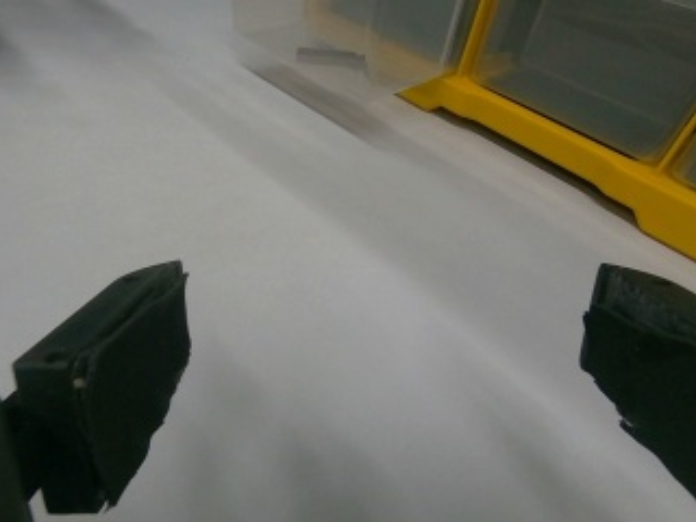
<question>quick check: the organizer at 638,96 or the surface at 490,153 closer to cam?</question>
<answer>The organizer at 638,96.</answer>
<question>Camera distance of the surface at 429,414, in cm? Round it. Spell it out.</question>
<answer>Fourteen centimetres.</answer>
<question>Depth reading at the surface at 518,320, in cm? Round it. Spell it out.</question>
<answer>Eighteen centimetres.</answer>
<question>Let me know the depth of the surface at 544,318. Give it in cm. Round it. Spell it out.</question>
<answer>Eighteen centimetres.</answer>
